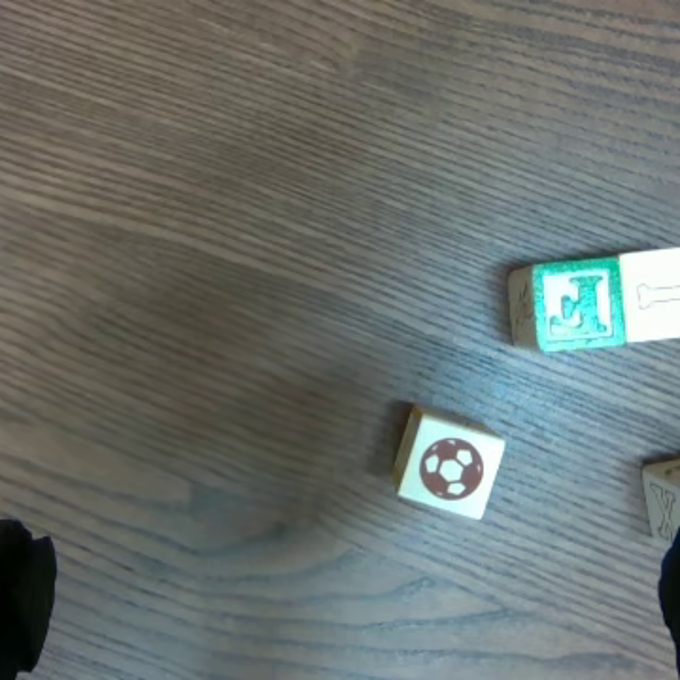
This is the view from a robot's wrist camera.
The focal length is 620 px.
How far ahead of your fingertips is the ball-marked cube @ (x=448, y=461), counting only the way the gripper faces? Tell me briefly.
Answer: About 4.0 inches along the axis.
How far ahead of your fingertips is the green-faced cube @ (x=565, y=293), counting only the way the gripper faces? Tell me briefly.
Answer: About 4.9 inches along the axis.
distance left right from fingers to the ball-marked cube @ (x=448, y=461)? Tell me briefly.
Answer: About 1.6 inches right, I think.
For the next grasp on the green-faced cube @ (x=565, y=293), shift left or shift right? Answer in a sentence.
Answer: That's right.
